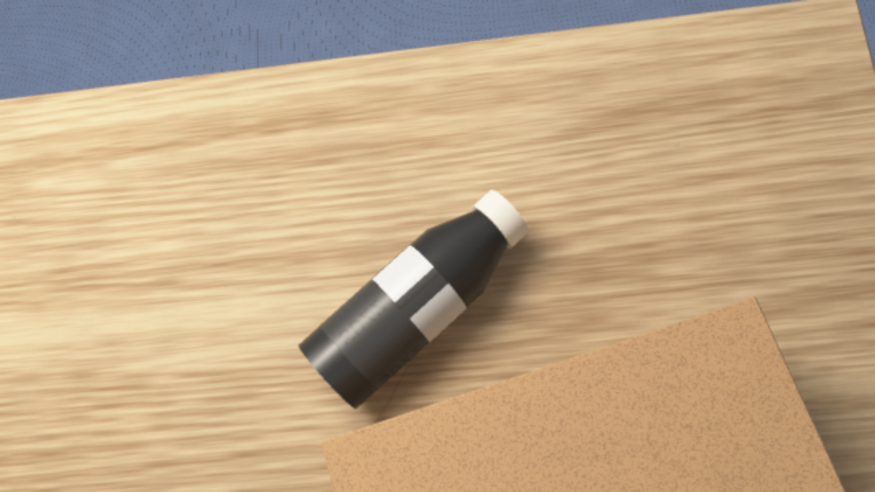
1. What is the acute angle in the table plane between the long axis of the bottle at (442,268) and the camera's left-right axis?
42 deg
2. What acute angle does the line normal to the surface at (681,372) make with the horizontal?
90 deg
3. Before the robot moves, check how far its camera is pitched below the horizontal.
71 deg
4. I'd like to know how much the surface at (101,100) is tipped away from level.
0 deg
